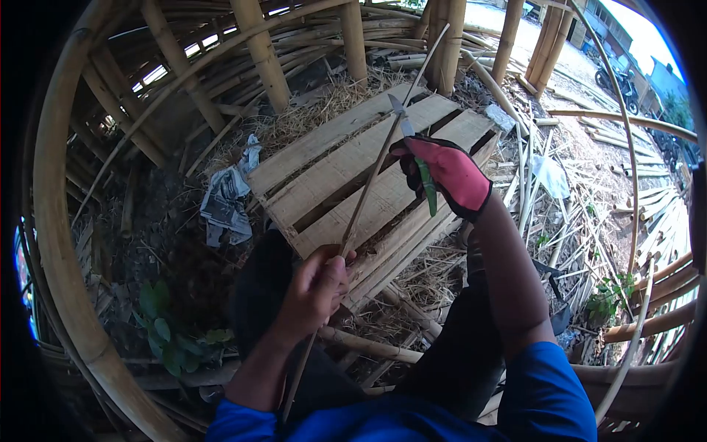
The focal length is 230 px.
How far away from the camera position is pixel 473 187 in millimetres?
261

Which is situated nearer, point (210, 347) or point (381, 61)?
point (210, 347)

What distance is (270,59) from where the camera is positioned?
31.43 inches

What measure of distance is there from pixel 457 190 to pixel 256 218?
0.819 meters

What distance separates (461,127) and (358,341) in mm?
659

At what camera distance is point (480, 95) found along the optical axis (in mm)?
1213

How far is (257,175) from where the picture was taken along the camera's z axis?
50.3 centimetres

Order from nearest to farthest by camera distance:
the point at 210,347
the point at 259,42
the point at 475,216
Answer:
the point at 475,216, the point at 210,347, the point at 259,42

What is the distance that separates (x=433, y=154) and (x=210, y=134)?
1.395 metres

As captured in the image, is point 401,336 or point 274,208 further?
point 401,336

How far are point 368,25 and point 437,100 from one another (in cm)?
120.3

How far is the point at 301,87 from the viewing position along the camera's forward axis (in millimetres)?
1260

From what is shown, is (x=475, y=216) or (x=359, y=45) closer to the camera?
(x=475, y=216)

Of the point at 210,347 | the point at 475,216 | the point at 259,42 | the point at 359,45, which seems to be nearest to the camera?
the point at 475,216

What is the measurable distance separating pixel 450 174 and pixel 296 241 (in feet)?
0.915

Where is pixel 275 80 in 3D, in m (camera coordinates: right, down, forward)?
(-0.423, -0.668, 0.903)

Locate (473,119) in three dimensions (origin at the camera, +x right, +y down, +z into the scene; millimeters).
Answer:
(306, -269, 525)

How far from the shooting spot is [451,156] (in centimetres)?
25.9

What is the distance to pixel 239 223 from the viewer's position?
0.810 m

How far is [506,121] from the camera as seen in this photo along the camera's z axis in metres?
1.032

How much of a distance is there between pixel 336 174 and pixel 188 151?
1.186 metres

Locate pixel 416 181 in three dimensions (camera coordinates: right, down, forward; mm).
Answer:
(80, -53, 321)

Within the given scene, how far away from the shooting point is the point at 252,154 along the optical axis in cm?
92.6
